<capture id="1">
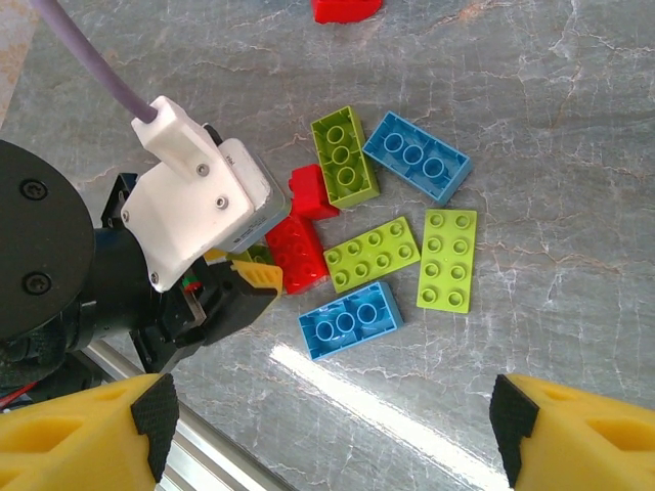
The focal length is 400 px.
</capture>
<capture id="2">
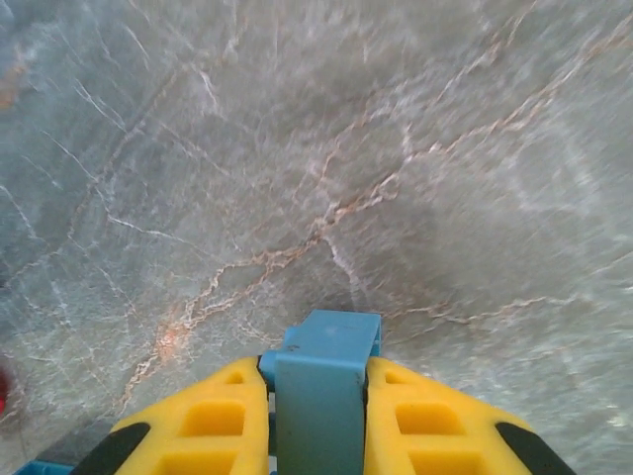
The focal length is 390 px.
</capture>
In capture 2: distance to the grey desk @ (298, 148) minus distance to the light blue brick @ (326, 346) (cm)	3
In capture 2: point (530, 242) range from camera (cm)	11
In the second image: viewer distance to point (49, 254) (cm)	13
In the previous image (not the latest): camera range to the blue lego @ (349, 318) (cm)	27
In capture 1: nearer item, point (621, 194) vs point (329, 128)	point (621, 194)
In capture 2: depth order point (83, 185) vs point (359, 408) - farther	point (83, 185)
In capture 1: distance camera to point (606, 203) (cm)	23
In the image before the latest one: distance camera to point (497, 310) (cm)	24
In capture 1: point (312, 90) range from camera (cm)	32
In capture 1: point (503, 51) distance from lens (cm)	26
